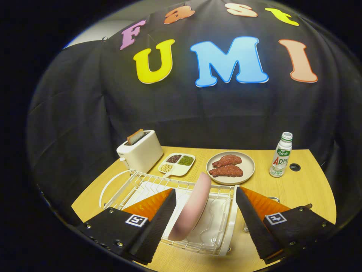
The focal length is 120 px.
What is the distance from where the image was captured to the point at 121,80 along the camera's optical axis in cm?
76.9

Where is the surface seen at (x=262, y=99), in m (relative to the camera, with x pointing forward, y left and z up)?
(0.469, -0.375, 0.205)

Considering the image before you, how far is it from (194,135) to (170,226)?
0.562 m

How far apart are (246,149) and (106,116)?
1141 millimetres

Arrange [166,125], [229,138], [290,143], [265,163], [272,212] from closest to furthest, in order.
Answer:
[272,212] < [290,143] < [265,163] < [229,138] < [166,125]

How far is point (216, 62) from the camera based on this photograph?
0.491 m

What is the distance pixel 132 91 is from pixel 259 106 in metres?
0.789

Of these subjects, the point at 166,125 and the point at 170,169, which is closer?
the point at 170,169

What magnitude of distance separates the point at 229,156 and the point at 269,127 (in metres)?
0.274

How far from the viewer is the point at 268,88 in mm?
429

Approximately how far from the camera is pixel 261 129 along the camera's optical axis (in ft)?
1.736

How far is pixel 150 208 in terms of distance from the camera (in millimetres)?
97

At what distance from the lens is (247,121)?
0.551 meters

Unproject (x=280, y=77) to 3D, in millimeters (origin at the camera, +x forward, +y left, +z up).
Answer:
(371, -436, 330)

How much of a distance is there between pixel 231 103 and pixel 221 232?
608mm

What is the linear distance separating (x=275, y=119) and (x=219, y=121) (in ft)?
0.964

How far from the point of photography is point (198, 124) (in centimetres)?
68.3

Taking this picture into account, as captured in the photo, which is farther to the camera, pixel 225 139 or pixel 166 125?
pixel 166 125

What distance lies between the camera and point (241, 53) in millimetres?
410

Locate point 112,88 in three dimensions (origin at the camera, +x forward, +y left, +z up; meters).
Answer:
(0.830, 0.593, 0.442)

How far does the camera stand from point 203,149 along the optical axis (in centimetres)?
68.5

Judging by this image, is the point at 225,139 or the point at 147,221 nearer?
the point at 147,221

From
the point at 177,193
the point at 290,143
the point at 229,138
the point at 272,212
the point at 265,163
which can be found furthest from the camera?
the point at 229,138
